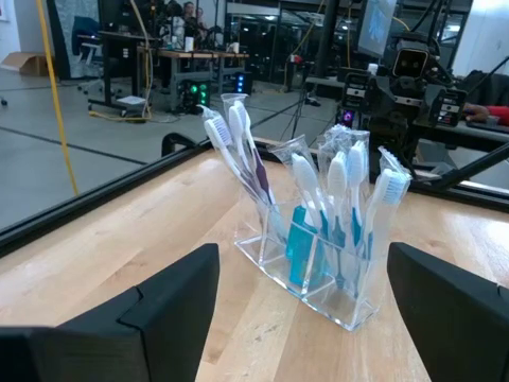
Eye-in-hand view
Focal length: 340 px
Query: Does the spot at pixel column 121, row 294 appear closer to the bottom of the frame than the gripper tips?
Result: Yes.
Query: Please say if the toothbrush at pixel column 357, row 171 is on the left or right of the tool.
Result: Pretty sure it's right.
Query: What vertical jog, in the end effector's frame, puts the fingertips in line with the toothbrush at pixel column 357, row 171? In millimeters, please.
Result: Go 24 millimeters down.
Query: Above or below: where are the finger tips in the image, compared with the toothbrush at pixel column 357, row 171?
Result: The finger tips appear below the toothbrush at pixel column 357, row 171 in the image.
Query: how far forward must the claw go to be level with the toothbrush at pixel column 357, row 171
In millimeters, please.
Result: Roughly 180 millimeters.
